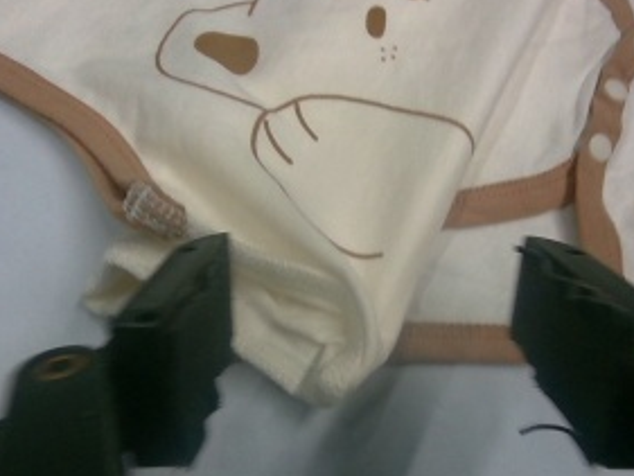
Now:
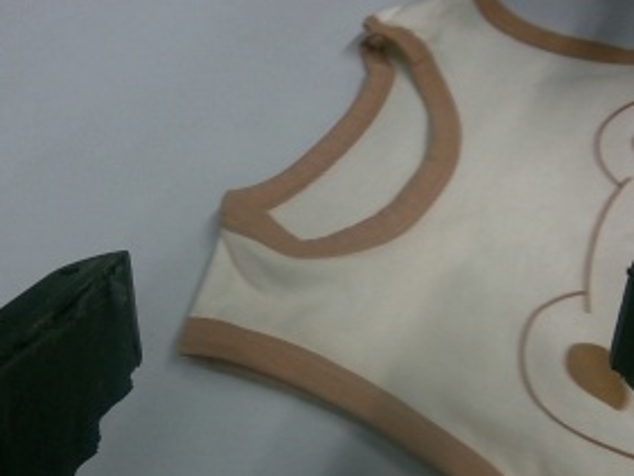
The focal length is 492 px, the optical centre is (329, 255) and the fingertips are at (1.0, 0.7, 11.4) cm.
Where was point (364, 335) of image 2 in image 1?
[12, 19]
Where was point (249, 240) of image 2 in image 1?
out of view
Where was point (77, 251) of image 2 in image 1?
out of view
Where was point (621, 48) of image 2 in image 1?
out of view
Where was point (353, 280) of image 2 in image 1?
out of view
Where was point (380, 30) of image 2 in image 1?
out of view
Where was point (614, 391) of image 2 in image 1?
[242, 64]
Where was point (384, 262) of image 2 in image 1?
out of view
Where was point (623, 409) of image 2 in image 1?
[243, 75]
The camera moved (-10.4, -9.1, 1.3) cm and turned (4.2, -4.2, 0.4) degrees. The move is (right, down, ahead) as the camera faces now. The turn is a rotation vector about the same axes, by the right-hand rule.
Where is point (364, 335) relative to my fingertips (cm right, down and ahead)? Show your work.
Match in image 1: (12, 19)
Lens distortion: small
Without the rotation = (12, 19) rotated by (-4.2, 4.2, -0.4) degrees = (68, 73)
Parallax in x = 68 - 364 = -296 px
Pixels from centre = 68 - 329 = -261 px
Depth = (focal length * move right - pixels from centre * move ahead) / parallax = (492 * (-10.4) - (-261) * 1.3) / (-296) = (-5116.8 - (-339.3)) / (-296) = -4777.5 / (-296) = 16.1 cm
Right of the camera = (x - centre x) * depth / focal length = (364 - 329) * 16.1 / 492 = 1.1 cm
Down from the camera = (y - centre y) * depth / focal length = (335 - 255) * 16.1 / 492 = 2.6 cm
Offset = (right, down, depth) - fingertips = (1.1, 2.6, 16.1) - (1.0, 0.7, 11.4) = (0.1, 1.9, 4.7) cm
Would the fingertips close on that exact spot? no
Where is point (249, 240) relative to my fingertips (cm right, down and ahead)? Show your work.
Match in image 1: out of view, so can't triangulate
Estimated depth ≈ 17.4 cm
Right of the camera = (x - centre x) * depth / focal length = (249 - 329) * 17.4 / 492 = -2.8 cm
Down from the camera = (y - centre y) * depth / focal length = (240 - 255) * 17.4 / 492 = -0.5 cm
Offset = (right, down, depth) - fingertips = (-2.8, -0.5, 17.4) - (1.0, 0.7, 11.4) = (-3.8, -1.2, 6.0) cm
Would the fingertips close on that exact spot? no
